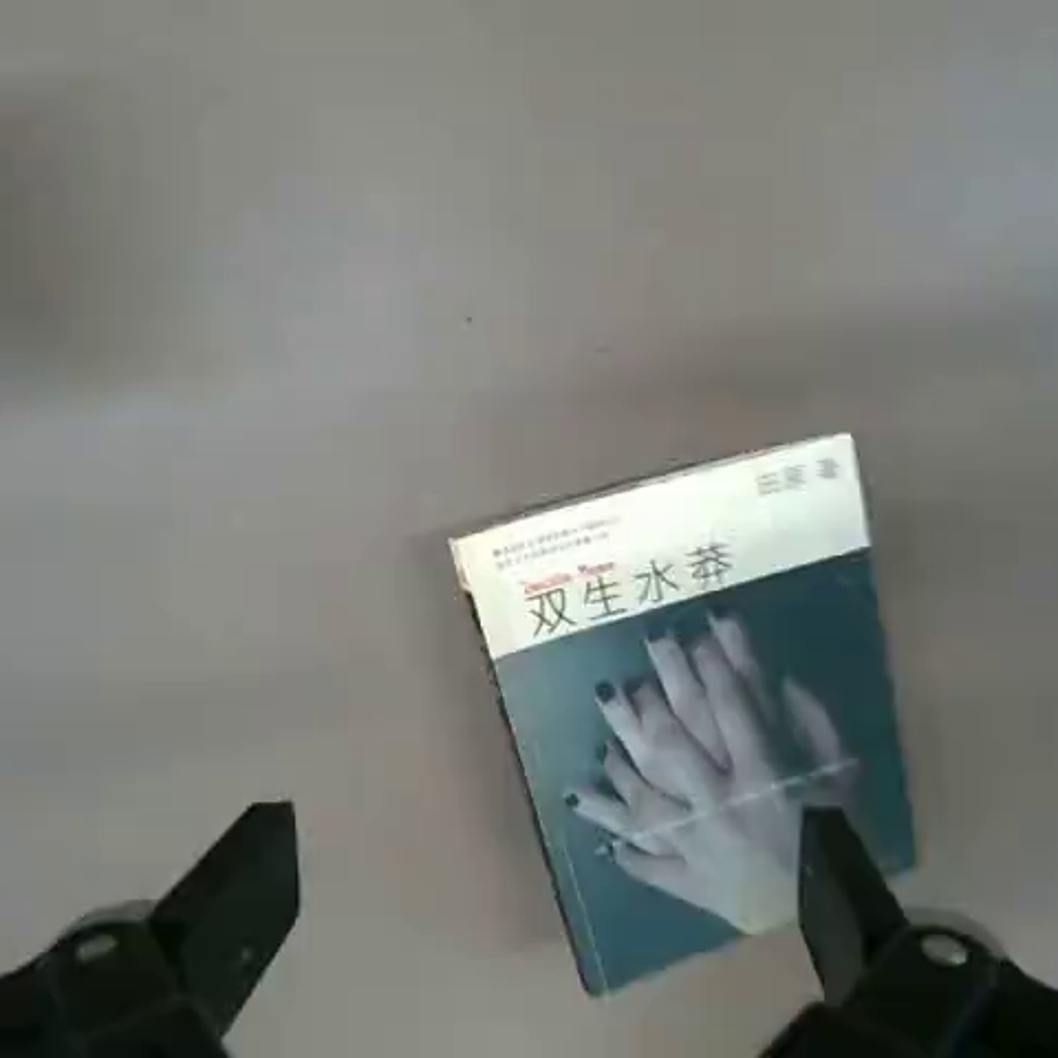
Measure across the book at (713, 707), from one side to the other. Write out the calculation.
True size ≈ 16.2 cm
Edges: (520, 766), (885, 655)
Size in the image = √((885 - 520)² + (766 - 655)²) = 382 px
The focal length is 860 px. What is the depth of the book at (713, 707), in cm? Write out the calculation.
Depth = focal length · true size / size in the image = 860 · 16.2 / 382 = 36.5 cm
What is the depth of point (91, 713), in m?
0.38
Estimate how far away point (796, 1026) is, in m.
0.08
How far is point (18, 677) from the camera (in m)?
0.37
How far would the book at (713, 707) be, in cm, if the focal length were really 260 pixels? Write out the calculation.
Depth = focal length · true size / size in the image = 260 · 16.2 / 382 = 11.0 cm
